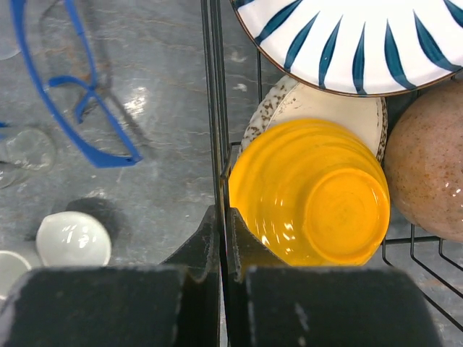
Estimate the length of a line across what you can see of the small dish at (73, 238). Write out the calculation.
Physical size ~ 6.5 cm
Opposite edges: (36, 238), (109, 238)
Size in the image = 109 - 36 = 73 px
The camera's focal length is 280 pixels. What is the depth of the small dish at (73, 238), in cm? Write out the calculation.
Depth = focal length * physical size / size in the image = 280 * 6.5 / 73 = 24.9 cm
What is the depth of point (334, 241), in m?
0.168
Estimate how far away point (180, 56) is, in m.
0.237
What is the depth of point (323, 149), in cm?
18.2
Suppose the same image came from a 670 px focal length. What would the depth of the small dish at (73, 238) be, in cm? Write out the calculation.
Depth = focal length * physical size / size in the image = 670 * 6.5 / 73 = 59.7 cm
